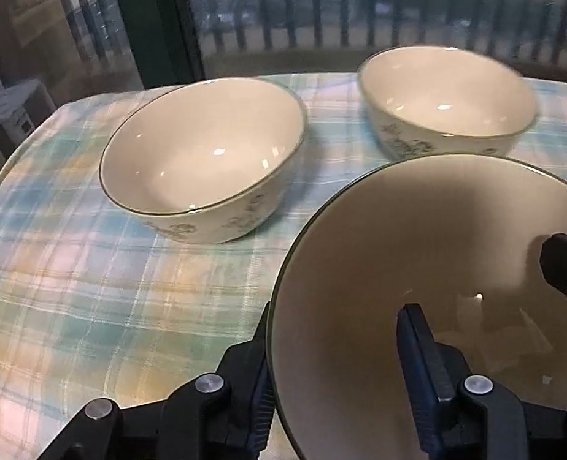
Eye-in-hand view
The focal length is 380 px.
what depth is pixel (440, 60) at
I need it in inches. 9.9 in
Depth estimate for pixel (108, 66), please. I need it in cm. 73.3 cm
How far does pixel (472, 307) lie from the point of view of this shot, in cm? 13.6 cm
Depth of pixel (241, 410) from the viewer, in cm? 7.6 cm
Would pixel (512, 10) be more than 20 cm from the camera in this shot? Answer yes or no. yes
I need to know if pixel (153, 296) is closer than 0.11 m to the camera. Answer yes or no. no
